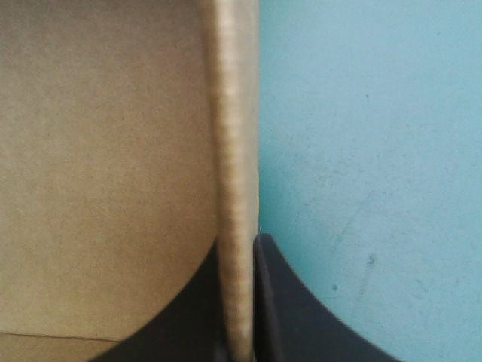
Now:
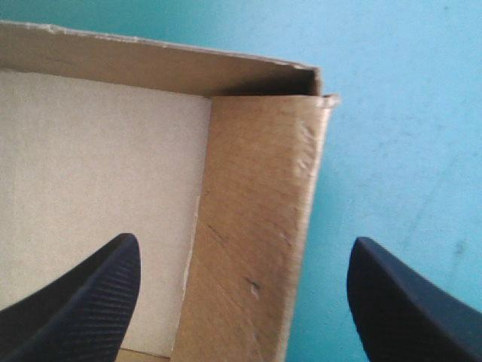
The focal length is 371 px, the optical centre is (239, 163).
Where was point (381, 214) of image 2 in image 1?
[317, 227]
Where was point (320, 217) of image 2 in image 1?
[274, 224]
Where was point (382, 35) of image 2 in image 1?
[328, 106]
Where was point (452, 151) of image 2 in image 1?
[369, 189]
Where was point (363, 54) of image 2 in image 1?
[314, 117]
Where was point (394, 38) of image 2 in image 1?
[335, 109]
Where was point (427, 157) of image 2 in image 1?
[352, 190]
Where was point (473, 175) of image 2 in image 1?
[382, 207]
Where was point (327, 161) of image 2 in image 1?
[284, 184]
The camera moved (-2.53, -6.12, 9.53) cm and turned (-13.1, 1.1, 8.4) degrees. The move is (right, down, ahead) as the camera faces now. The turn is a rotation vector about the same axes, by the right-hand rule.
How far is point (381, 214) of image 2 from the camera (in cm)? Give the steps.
In image 1: (317, 227)
Lens distortion: small
Without the rotation = (317, 227) rotated by (13.1, -1.1, -8.4) degrees = (311, 130)
Parallax in y = 130 - 214 = -84 px
Pixels from centre = 130 - 163 = -33 px
Depth = (focal length * move down - pixels from centre * move ahead) / parallax = (371 * (-6.12) - (-33) * 9.53) / (-84) = (-2270.52 - (-314.49)) / (-84) = -1956.03 / (-84) = 23.3 cm
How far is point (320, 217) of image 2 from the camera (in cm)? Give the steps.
In image 1: (274, 224)
Lens distortion: small
Without the rotation = (274, 224) rotated by (13.1, -1.1, -8.4) degrees = (269, 134)
Parallax in y = 134 - 217 = -83 px
Pixels from centre = 134 - 163 = -29 px
Depth = (focal length * move down - pixels from centre * move ahead) / parallax = (371 * (-6.12) - (-29) * 9.53) / (-83) = (-2270.52 - (-276.37)) / (-83) = -1994.15 / (-83) = 24.0 cm
